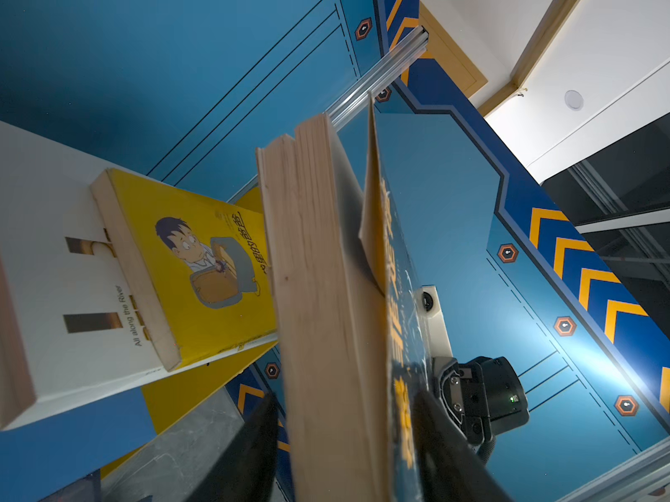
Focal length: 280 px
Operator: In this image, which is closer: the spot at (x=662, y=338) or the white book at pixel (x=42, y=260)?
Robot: The white book at pixel (x=42, y=260).
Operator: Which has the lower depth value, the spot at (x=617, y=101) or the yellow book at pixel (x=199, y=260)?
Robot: the yellow book at pixel (x=199, y=260)
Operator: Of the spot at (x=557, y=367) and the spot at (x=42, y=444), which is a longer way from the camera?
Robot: That would be the spot at (x=557, y=367).
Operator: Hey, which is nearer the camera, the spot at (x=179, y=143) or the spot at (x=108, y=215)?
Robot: Going with the spot at (x=108, y=215).
